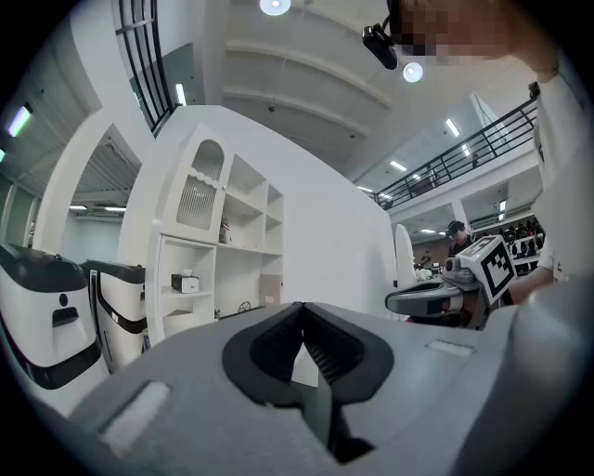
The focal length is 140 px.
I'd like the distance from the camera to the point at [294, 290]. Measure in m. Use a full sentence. The camera sees the point at [294, 290] at a depth of 1.35 m.
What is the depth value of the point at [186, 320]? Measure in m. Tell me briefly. The point at [186, 320] is at a depth of 0.62 m.
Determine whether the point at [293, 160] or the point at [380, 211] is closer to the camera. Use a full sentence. When the point at [293, 160] and the point at [380, 211] are compared by distance to the camera, the closer is the point at [293, 160].
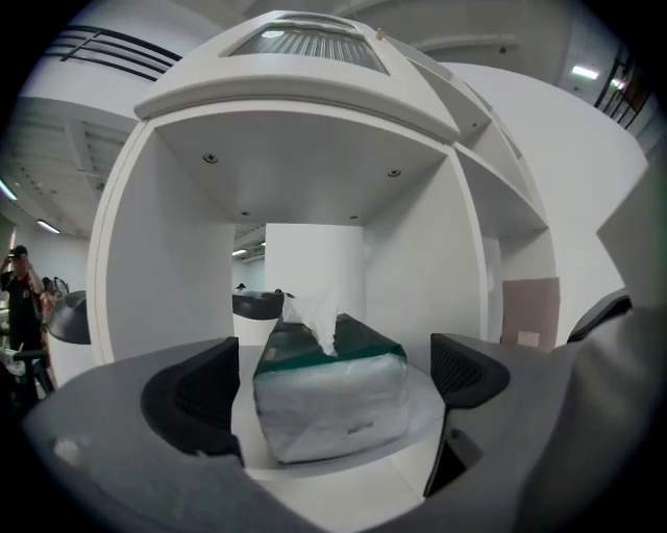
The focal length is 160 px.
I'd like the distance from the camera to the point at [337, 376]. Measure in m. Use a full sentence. The camera sees the point at [337, 376] at a depth of 0.07 m.
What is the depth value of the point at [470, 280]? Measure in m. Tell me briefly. The point at [470, 280] is at a depth of 0.11 m.
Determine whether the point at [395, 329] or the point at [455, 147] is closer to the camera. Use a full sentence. When the point at [395, 329] and the point at [455, 147] are compared by distance to the camera, the closer is the point at [455, 147].
